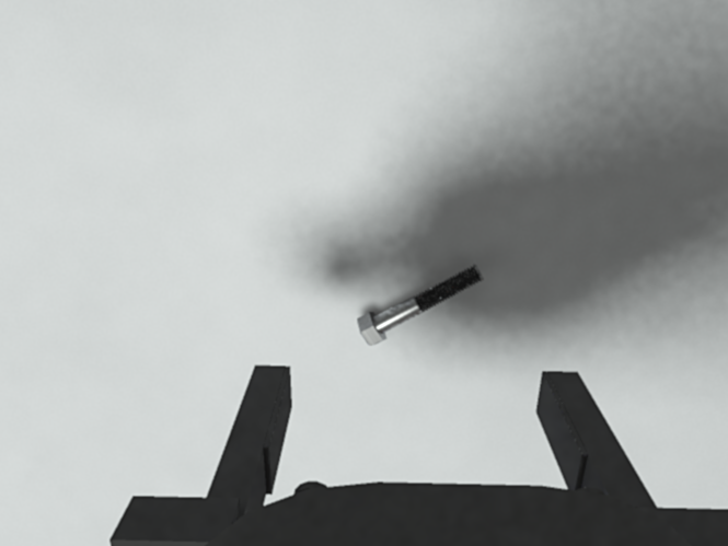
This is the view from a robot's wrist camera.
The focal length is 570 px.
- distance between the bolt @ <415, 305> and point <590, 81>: 7.8 centimeters
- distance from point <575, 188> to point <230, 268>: 10.5 centimeters
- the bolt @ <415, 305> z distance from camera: 16.9 centimeters
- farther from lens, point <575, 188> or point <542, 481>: point <542, 481>
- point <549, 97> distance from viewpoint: 15.2 centimeters
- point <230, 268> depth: 17.5 centimeters
